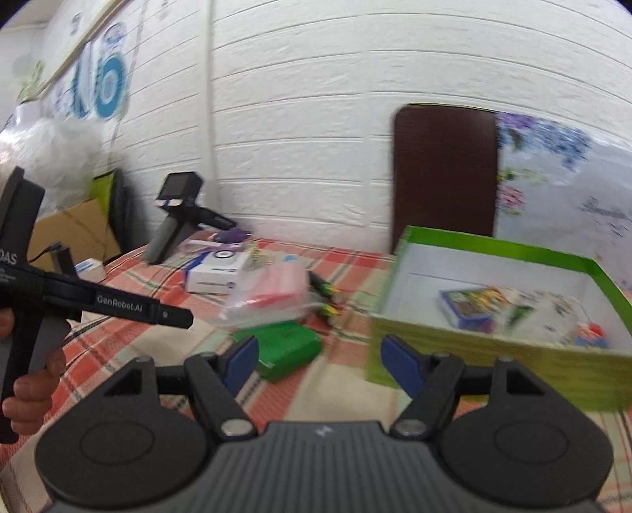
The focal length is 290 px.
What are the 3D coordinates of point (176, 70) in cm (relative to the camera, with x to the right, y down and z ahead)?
(-34.0, -46.8, 49.6)

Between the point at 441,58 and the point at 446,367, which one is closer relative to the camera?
the point at 446,367

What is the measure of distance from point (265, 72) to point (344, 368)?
0.512m

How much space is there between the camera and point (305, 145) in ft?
1.582

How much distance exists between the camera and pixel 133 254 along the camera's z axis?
503 mm

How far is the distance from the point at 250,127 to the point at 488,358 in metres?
0.534

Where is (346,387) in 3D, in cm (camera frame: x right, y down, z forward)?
(1.8, 9.2, 22.3)

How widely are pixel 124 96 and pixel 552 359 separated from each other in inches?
39.76

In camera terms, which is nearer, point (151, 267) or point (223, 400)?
point (223, 400)

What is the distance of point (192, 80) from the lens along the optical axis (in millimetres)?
496

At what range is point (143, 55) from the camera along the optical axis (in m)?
0.504

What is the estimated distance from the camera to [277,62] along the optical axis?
1.410ft

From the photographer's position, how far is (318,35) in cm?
38.5

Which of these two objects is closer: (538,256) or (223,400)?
(223,400)

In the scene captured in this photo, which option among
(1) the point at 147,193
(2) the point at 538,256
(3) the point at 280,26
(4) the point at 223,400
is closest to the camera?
(4) the point at 223,400

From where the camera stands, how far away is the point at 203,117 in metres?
0.518

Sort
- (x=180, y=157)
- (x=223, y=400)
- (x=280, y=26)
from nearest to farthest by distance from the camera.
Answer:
(x=223, y=400), (x=280, y=26), (x=180, y=157)

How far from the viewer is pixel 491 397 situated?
0.210 ft

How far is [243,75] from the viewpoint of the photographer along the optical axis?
0.460 m

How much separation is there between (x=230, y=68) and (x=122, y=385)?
60.4cm

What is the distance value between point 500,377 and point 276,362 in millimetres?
181

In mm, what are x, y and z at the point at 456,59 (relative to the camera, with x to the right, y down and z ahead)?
(205, -329, 332)

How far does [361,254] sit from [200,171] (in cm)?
39.8
